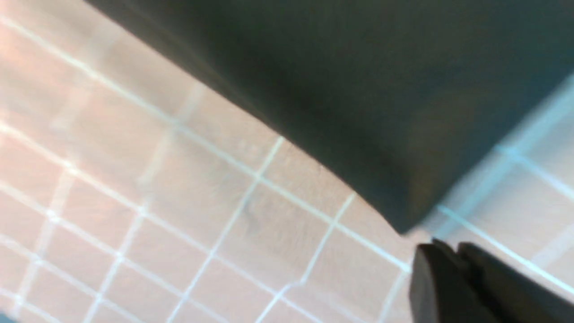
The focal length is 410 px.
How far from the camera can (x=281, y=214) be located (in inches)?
9.09

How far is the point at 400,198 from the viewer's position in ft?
0.701

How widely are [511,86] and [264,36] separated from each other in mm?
116

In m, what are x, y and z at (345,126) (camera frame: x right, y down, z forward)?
(0.025, -0.022, 0.205)

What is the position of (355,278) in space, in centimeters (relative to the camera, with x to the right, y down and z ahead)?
(3.5, 6.4, 23.7)

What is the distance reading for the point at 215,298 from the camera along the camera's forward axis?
258mm

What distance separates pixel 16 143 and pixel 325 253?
7.71 inches

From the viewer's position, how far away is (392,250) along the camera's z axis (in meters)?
0.226

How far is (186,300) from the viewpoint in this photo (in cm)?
26.3

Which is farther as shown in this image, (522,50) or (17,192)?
(17,192)

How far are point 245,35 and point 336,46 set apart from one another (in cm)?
4.4

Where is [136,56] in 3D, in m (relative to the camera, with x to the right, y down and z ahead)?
(-0.081, -0.058, 0.210)

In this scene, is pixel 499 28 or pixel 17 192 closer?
pixel 499 28

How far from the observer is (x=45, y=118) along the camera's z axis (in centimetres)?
23.5

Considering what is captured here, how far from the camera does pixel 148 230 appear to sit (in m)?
0.252

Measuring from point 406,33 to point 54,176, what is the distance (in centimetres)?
21.8

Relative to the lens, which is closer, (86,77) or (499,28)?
(499,28)

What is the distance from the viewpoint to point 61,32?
21.2cm

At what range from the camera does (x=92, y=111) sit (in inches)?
8.95

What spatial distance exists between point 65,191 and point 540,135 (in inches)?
10.44

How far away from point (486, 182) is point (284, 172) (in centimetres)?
10.3
